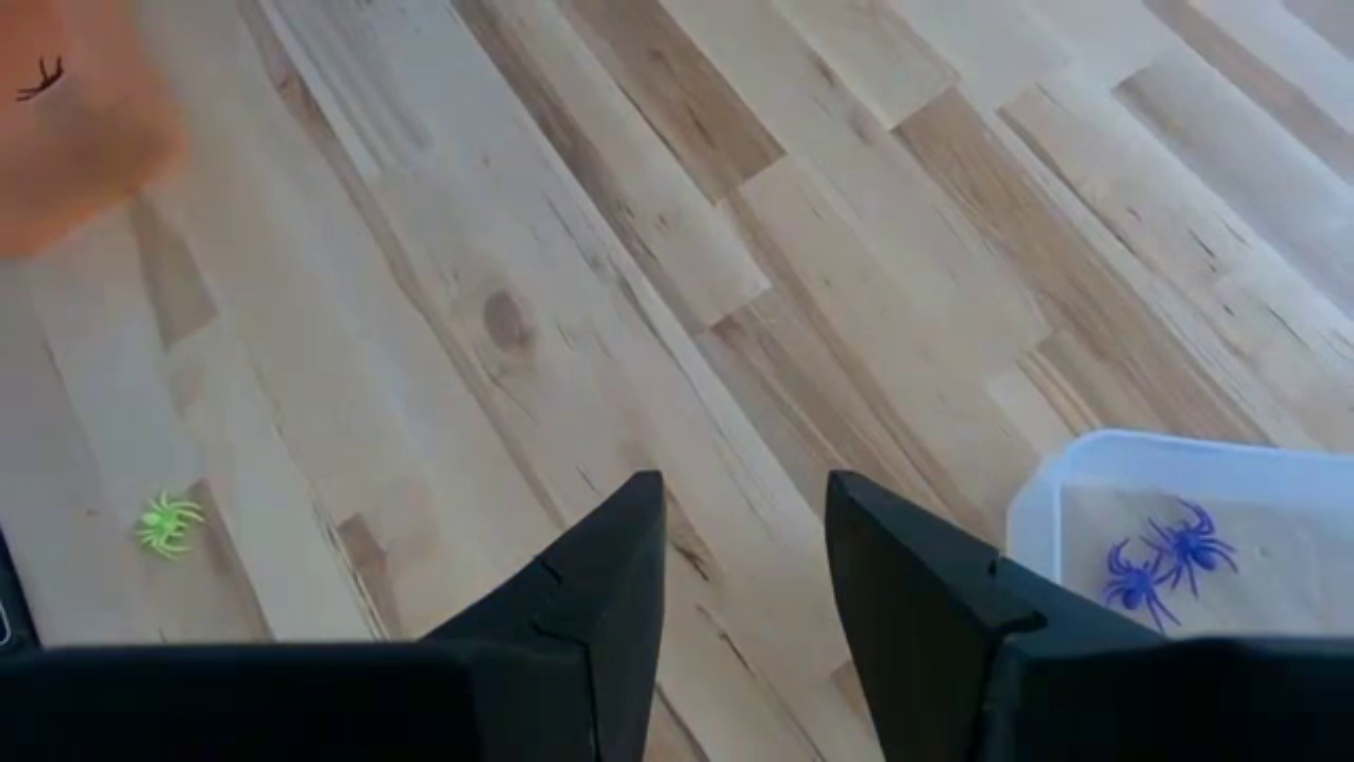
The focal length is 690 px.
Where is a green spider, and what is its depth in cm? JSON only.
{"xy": [166, 517], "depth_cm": 31.2}
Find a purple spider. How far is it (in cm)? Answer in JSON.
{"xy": [1130, 589], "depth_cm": 25.9}
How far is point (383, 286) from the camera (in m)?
0.329
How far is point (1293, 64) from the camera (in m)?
0.306
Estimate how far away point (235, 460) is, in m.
0.315
